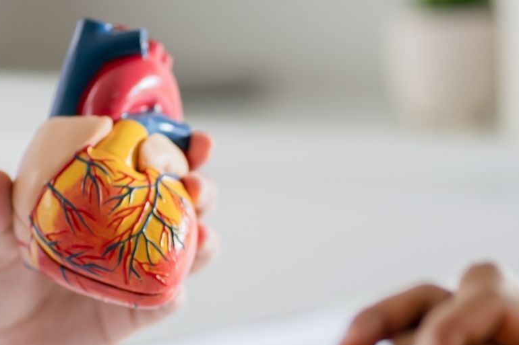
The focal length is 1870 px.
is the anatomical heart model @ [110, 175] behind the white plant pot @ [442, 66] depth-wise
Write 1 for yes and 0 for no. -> 0
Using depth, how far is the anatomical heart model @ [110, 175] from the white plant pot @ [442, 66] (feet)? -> About 3.8 feet
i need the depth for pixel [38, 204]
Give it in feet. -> About 2.9 feet
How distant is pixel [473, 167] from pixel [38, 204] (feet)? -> About 3.6 feet
